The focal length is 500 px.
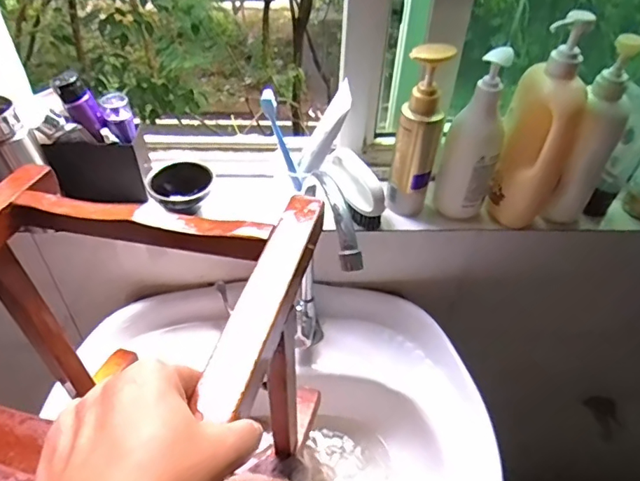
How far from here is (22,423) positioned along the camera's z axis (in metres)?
0.295

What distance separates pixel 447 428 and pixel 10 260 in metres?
0.526

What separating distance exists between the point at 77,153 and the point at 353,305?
1.468 feet

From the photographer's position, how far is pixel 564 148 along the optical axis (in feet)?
1.988

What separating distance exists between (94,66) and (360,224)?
87.97 inches

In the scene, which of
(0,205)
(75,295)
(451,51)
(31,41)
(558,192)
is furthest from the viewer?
(31,41)

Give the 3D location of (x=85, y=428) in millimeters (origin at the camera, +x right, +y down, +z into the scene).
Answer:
(-111, 88, 237)

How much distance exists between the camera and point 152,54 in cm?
232.9

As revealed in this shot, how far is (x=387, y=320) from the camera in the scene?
2.405 feet

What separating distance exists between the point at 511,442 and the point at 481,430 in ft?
2.153

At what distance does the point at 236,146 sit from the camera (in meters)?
0.804

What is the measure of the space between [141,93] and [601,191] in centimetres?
228.8

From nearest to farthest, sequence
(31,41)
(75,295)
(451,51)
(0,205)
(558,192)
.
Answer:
(0,205)
(451,51)
(558,192)
(75,295)
(31,41)

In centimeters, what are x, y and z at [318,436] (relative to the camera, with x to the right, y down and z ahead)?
(-0.1, 27.6, 71.0)

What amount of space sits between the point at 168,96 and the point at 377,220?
2079 millimetres

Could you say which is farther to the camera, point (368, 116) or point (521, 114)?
point (368, 116)

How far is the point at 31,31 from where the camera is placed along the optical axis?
2340mm

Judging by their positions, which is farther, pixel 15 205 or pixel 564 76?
pixel 564 76

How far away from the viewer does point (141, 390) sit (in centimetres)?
24.6

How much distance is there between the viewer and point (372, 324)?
2.455 ft

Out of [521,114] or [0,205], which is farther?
[521,114]

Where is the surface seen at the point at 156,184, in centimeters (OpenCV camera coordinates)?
(-21.8, -7.4, 67.0)

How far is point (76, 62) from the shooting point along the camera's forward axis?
2.404 metres
